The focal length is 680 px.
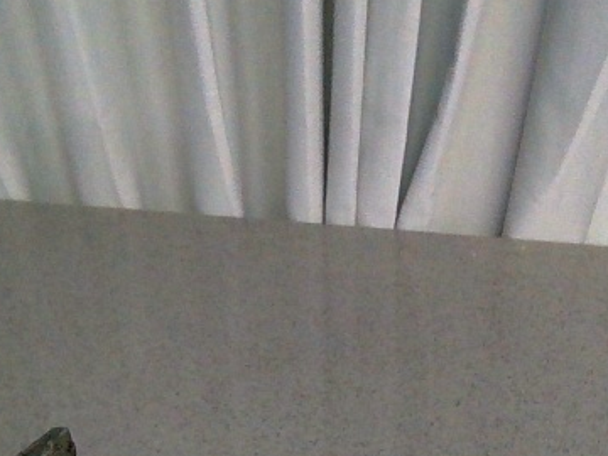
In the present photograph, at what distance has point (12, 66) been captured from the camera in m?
0.728

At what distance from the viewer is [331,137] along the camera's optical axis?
0.651 m

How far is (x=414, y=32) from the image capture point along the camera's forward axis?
56.9cm

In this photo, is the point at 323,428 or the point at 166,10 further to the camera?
the point at 166,10

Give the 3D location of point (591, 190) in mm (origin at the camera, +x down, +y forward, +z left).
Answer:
(-33, 607, -257)

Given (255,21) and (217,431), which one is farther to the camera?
(255,21)

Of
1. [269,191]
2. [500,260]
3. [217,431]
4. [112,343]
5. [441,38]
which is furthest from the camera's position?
[269,191]

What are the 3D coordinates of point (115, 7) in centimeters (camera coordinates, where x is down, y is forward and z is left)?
(-21.1, 66.9, 18.1)

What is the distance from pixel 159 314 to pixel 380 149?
0.254 meters

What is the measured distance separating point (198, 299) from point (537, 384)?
285 mm

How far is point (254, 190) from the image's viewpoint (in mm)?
726

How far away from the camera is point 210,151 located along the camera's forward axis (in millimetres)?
693

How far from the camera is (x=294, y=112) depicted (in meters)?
0.646

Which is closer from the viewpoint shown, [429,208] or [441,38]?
[441,38]

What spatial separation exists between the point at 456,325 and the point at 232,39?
33.5cm

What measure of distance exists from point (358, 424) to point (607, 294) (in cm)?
27.0

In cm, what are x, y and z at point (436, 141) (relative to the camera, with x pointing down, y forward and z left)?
(-7.7, 61.9, -12.0)

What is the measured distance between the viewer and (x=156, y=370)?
0.490 meters

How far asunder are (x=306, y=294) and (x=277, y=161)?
0.174m

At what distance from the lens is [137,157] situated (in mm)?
740

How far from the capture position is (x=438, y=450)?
0.411 metres

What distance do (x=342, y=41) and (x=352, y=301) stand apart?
0.729 feet

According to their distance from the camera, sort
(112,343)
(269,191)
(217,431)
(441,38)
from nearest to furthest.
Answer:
(217,431)
(112,343)
(441,38)
(269,191)
